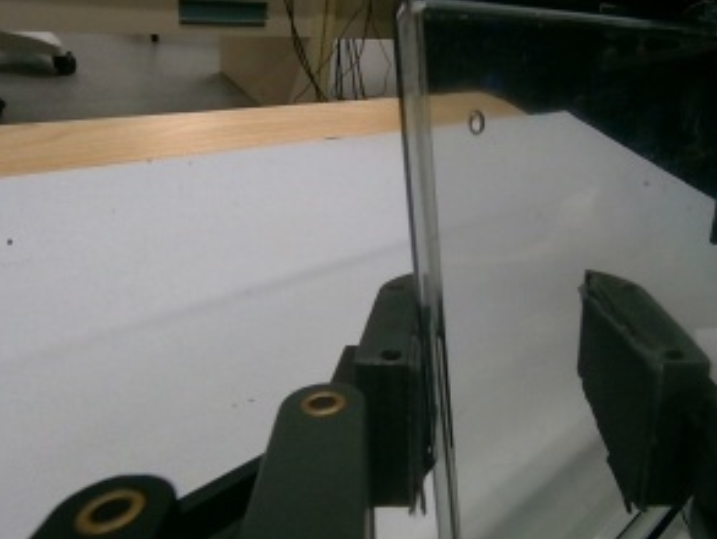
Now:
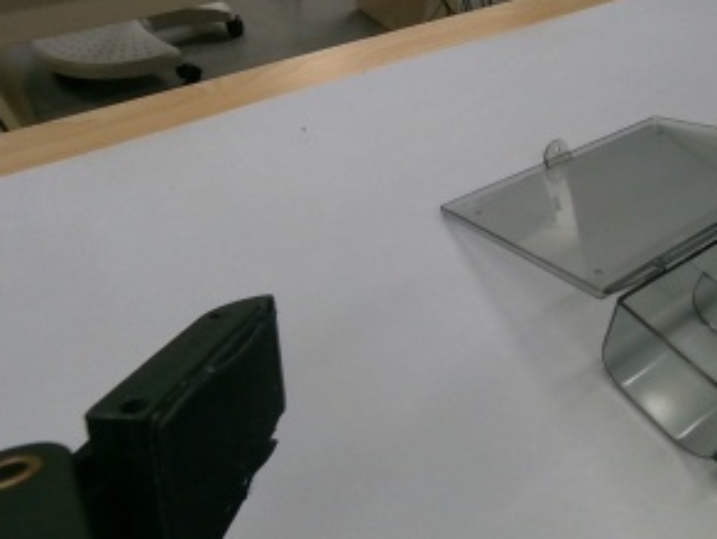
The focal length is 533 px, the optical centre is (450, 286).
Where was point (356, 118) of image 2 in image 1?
[113, 232]
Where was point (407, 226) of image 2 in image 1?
[142, 446]
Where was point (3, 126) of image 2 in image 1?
out of view
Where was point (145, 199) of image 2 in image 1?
out of view
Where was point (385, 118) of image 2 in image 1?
[162, 237]
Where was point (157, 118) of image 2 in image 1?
out of view
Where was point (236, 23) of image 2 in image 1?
[66, 60]
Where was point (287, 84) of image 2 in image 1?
[31, 159]
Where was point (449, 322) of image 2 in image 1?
out of view
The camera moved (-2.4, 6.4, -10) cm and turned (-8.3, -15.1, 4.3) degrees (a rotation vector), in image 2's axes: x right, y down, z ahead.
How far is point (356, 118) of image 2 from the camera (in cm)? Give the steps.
In image 1: (113, 232)
Lens distortion: small
Corrected for the turn = (113, 232) rotated by (8.3, 15.1, -4.3) degrees = (275, 181)
Shift in x = 275 − 356 = -81 px
Pixels from centre = 275 − 450 = -175 px
Depth = (focal length × move right − pixels from centre × move ahead) ÷ shift = (533 × (-2.4) − (-175) × (-10)) ÷ (-81) = (-1279.2 − 1750) ÷ (-81) = -3029.2 ÷ (-81) = 37.4 cm
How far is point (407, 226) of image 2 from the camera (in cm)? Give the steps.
In image 1: (142, 446)
Lens distortion: small
Corrected for the turn = (142, 446) rotated by (8.3, 15.1, -4.3) degrees = (323, 368)
Shift in y = 368 − 226 = 142 px
Pixels from centre = 368 − 286 = 82 px
Depth = (focal length × move down − pixels from centre × move ahead) ÷ shift = (533 × 6.4 − 82 × (-10)) ÷ 142 = (3411.2 − (-820)) ÷ 142 = 4231.2 ÷ 142 = 29.8 cm
